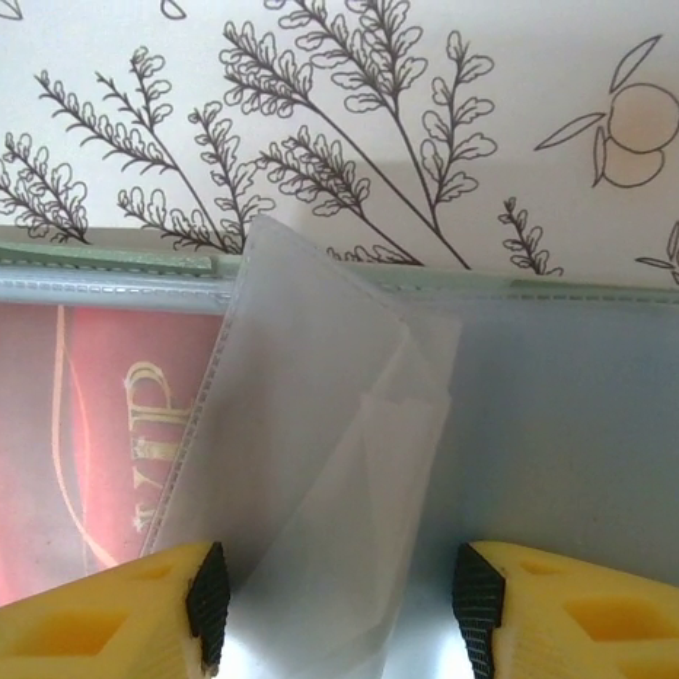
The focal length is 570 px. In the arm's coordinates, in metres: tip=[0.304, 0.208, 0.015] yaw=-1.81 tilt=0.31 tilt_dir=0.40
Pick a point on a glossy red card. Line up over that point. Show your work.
Glossy red card: pixel (59, 437)
Spot straight below the gripper: (348, 566)
Error right in the picture ≈ -0.050 m
Error up in the picture ≈ 0.020 m
Picture right, in the arm's axes = (cos(yaw), sin(yaw)) = (cos(-1.81), sin(-1.81)) = (-0.237, -0.972)
Picture up, in the arm's axes = (-sin(yaw), cos(yaw)) = (0.972, -0.237)
Move = error right · picture right + error up · picture up = -0.050 · (-0.237, -0.972) + 0.020 · (0.972, -0.237) = (0.031, 0.044) m
Goal = tip + move = (0.304, 0.208) + (0.031, 0.044) = (0.335, 0.252) m
Length of the move = √(0.031² + 0.044²) = 0.054 m
Already lined up (within 0.02 m)? 0.054 ≥ 0.02, so no
